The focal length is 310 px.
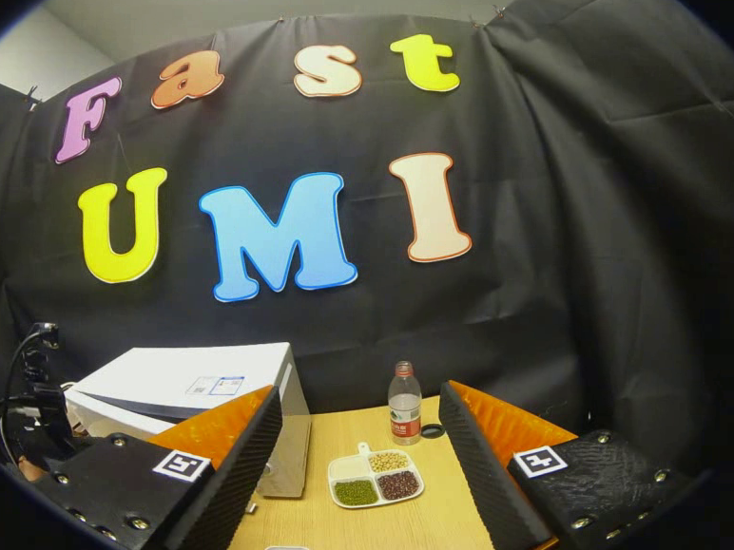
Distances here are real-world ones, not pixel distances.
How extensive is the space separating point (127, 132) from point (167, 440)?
89.5 centimetres

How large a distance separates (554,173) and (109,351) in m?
1.29

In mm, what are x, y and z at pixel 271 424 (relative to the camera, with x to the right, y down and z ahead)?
(-44, 80, 121)

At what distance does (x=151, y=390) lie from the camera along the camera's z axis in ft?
1.19

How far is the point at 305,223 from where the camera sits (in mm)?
645

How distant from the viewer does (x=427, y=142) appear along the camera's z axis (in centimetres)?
67.6

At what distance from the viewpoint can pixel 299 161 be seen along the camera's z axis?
2.083ft

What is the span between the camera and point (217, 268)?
0.62 meters

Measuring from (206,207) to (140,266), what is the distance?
0.779 feet

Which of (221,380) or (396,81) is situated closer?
(221,380)

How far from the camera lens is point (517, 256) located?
69.7 cm

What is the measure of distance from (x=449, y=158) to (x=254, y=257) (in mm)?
538

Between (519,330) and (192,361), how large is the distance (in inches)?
30.30

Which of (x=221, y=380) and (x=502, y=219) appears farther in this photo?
(x=502, y=219)

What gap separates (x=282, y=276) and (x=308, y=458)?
444 mm

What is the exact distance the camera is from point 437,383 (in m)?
0.70

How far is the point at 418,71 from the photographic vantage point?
0.66 m

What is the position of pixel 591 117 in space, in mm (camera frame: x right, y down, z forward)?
(556, -424, 486)

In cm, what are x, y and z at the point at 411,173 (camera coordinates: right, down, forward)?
(10.6, -27.0, 67.3)

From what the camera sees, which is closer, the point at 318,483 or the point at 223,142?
the point at 318,483

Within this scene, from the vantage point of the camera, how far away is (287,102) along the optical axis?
0.62 metres
